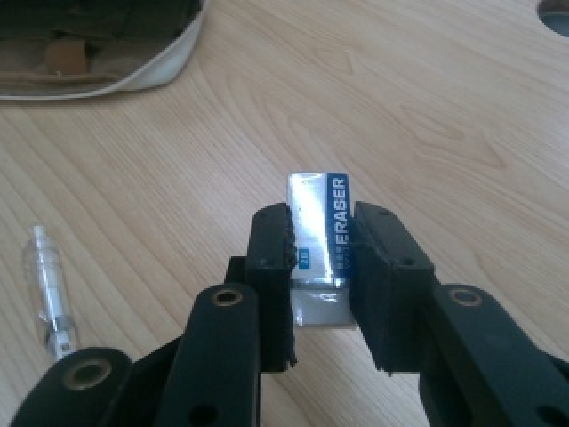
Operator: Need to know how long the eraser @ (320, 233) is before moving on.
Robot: about 3.5 cm
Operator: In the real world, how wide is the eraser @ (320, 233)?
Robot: about 1.2 cm
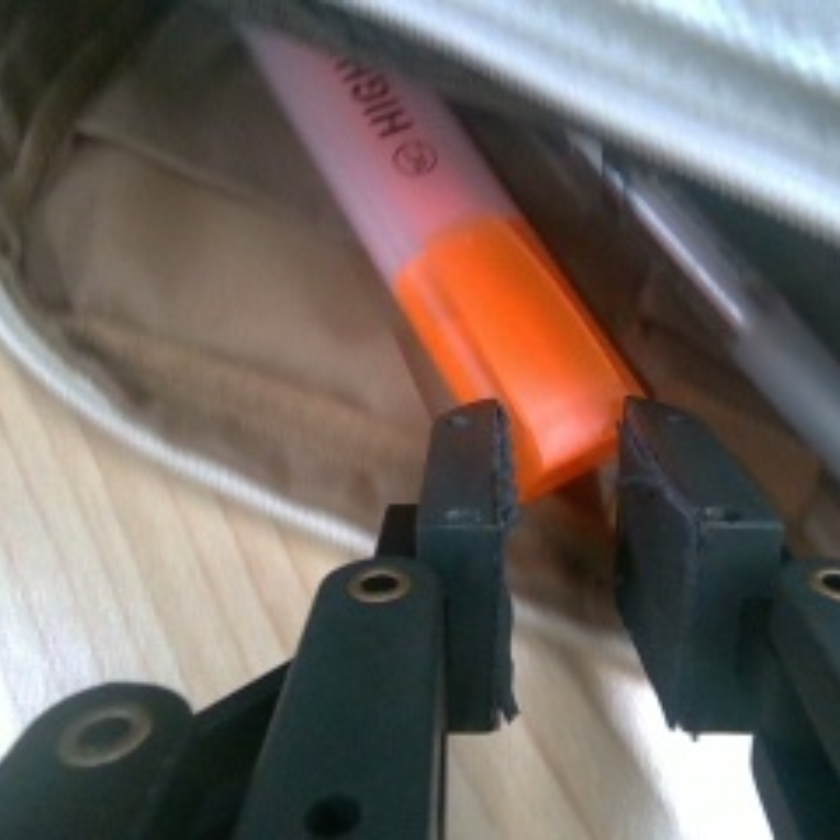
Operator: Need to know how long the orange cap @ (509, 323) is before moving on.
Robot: about 3.6 cm
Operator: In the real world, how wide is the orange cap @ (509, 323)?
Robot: about 2.0 cm
